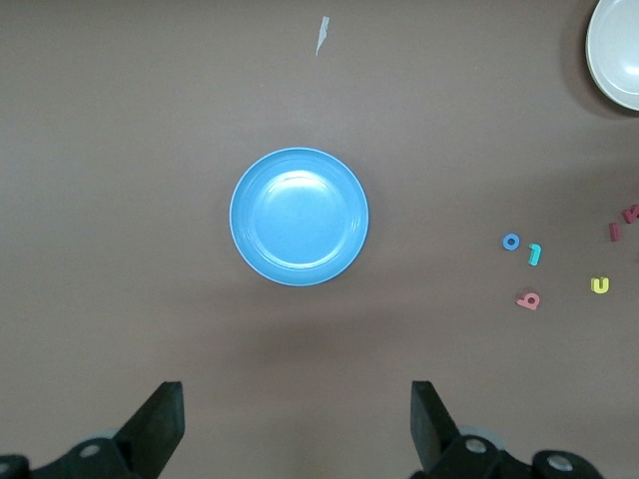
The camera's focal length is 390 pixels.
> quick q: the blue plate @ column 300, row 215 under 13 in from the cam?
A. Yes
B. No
B
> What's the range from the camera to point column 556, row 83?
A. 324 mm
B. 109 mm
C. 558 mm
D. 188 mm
C
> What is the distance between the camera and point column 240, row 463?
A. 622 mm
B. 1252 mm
A
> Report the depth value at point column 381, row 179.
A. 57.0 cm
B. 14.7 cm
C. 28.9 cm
A
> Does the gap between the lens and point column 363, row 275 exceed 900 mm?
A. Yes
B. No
B
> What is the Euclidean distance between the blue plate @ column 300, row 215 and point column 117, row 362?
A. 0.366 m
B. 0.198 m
A
